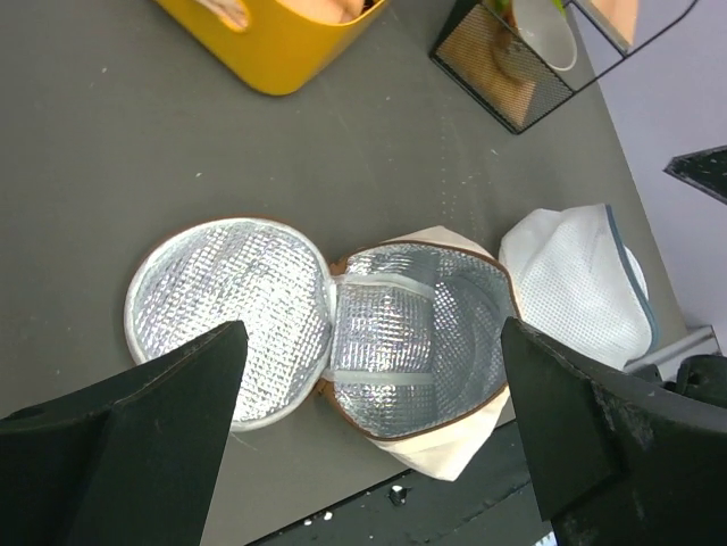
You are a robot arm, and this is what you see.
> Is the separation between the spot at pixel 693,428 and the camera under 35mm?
No.
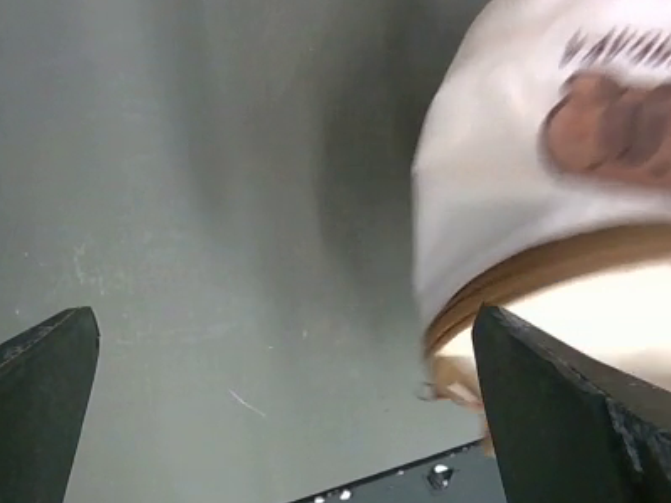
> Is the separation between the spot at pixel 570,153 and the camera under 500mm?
Yes.
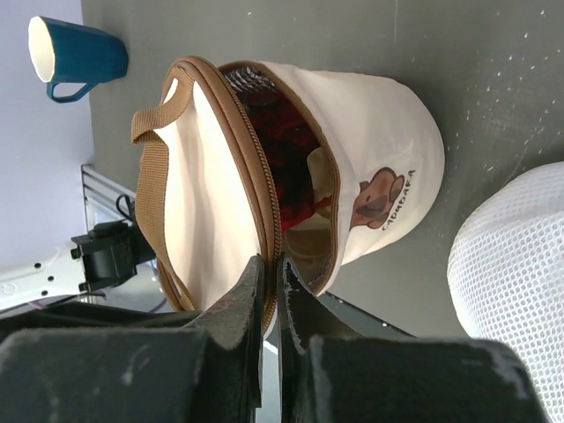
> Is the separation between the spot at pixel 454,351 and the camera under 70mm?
Yes.
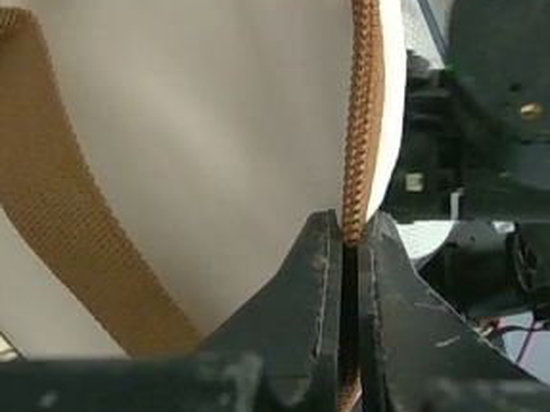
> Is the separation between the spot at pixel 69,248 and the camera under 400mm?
Yes.
